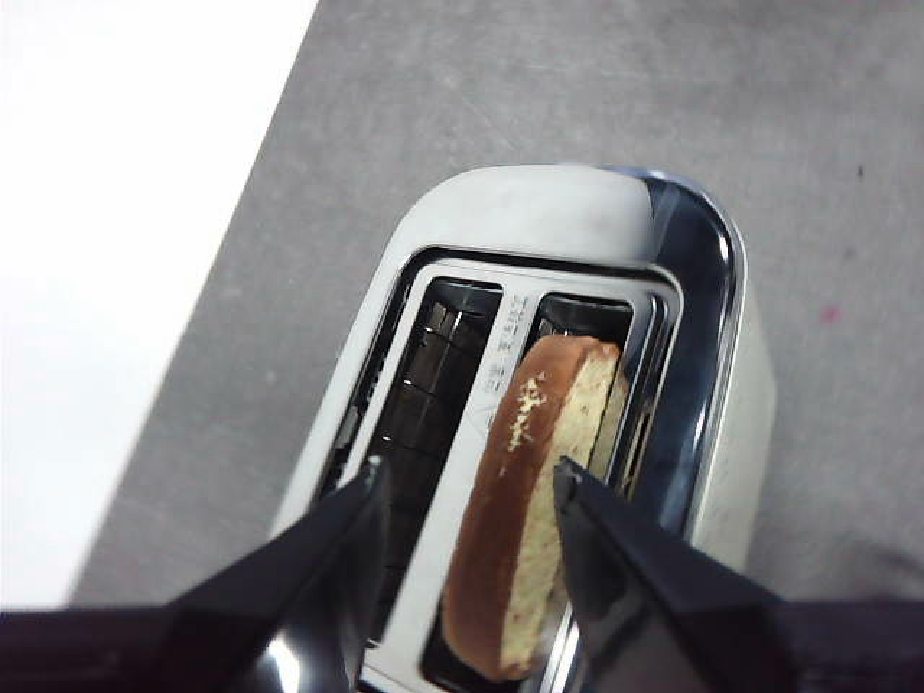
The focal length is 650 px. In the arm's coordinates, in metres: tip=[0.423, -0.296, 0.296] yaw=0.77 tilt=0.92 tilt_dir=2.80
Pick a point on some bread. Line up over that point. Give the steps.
Bread: pixel (537, 491)
Going straight down, the gripper lands at: (738, 588)
Error right in the image ≈ -0.008 m
Error up in the image ≈ 0.008 m
Image right, in the arm's axes = (cos(yaw), sin(yaw)) = (cos(0.77), sin(0.77)) = (0.718, 0.696)
Image up, in the arm's axes = (-sin(yaw), cos(yaw)) = (-0.696, 0.718)
Move = error right × image right + error up × image up = -0.008 × (0.718, 0.696) + 0.008 × (-0.696, 0.718) = (-0.011, 0.000) m
New position = tip + move = (0.423, -0.296) + (-0.011, 0.000) = (0.412, -0.296) m
Distance to move = √((-0.011)² + 0.000²) = 0.011 m
Lined up before moving (within 0.02 m)? 0.011 < 0.02, so yes
